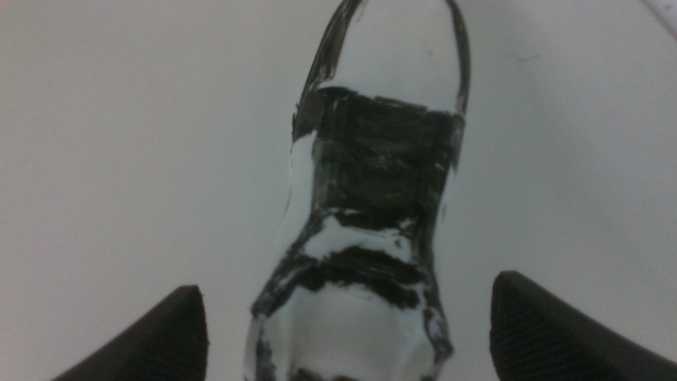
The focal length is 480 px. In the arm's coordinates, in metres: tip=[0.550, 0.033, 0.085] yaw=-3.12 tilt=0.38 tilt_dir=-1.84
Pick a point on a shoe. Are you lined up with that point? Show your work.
Shoe: pixel (370, 201)
Going straight down, the gripper lands at: (354, 315)
Error right in the picture: about 0.007 m
Error up in the picture: about 0.028 m
Picture right, in the arm's axes = (cos(yaw), sin(yaw)) = (cos(-3.12), sin(-3.12)) = (-1.000, -0.022)
Picture up, in the arm's axes = (-sin(yaw), cos(yaw)) = (0.022, -1.000)
Move = error right * picture right + error up * picture up = 0.007 * (-1.000, -0.022) + 0.028 * (0.022, -1.000) = (-0.006, -0.028) m
New position = tip + move = (0.550, 0.033) + (-0.006, -0.028) = (0.544, 0.005) m
Length of the move = sqrt((-0.006)^2 + (-0.028)^2) = 0.029 m
Lined up (within 0.02 m)? 0.029 >= 0.02, so no
